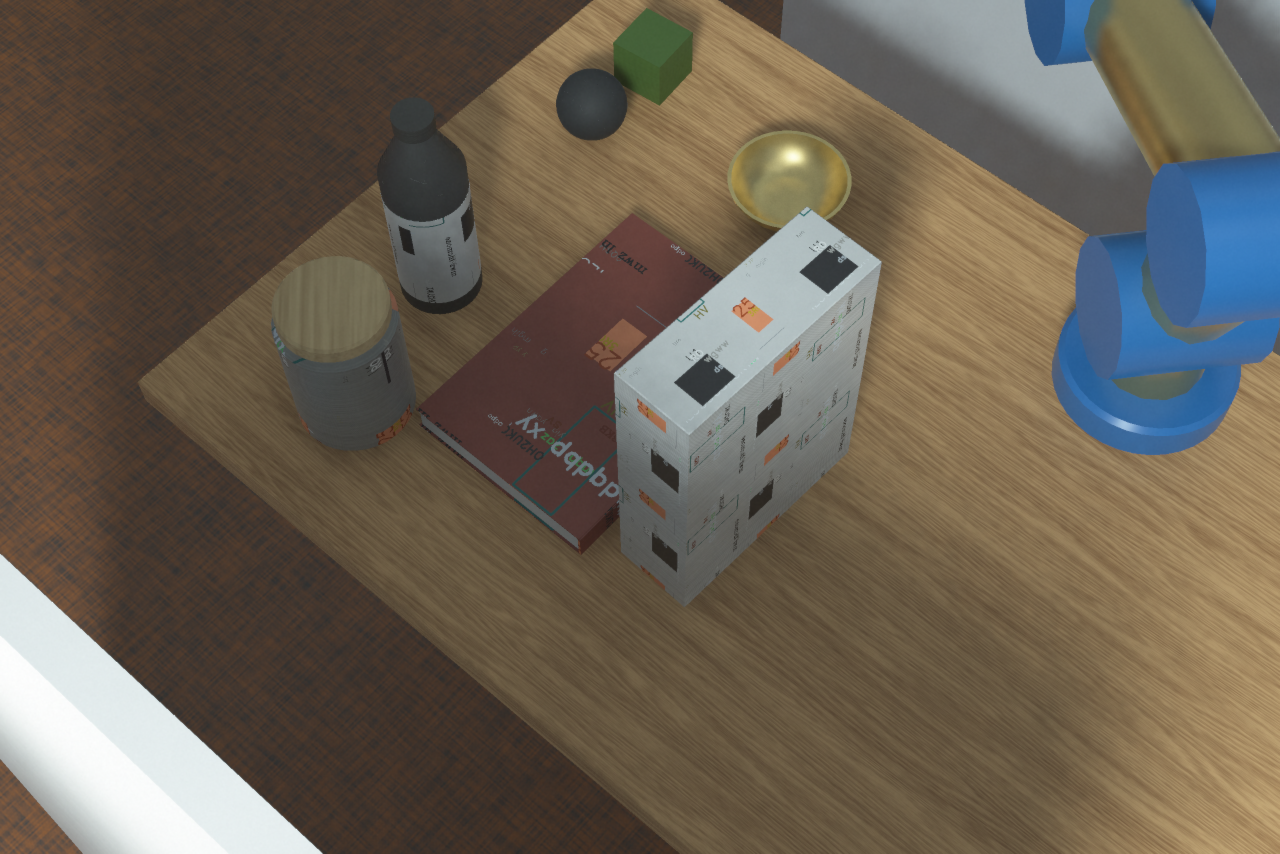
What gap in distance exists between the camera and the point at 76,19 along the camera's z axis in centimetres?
243.3

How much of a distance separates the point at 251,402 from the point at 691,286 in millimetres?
337

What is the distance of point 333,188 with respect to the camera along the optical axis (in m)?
2.285

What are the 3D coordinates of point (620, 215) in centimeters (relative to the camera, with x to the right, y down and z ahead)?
(-1.5, -16.6, 143.8)

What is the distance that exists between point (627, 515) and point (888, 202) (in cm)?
37.7

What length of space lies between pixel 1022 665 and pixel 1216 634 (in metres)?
0.136

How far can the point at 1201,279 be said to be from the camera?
41.89 inches

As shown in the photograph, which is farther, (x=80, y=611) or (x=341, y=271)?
(x=80, y=611)

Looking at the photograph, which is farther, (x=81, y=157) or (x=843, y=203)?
(x=81, y=157)

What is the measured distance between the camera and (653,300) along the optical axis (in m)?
1.369

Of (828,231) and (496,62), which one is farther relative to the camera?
(496,62)

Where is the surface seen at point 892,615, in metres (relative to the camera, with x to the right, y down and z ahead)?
(0.173, 0.129, 1.261)

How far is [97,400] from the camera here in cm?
213.0

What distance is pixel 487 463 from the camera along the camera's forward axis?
4.262 ft

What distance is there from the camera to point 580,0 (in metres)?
2.442

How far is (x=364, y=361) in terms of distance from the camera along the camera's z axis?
123.7cm

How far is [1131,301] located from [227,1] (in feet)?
5.208

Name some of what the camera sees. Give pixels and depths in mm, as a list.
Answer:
- ball (591, 104): 1431 mm
- book (563, 381): 1333 mm
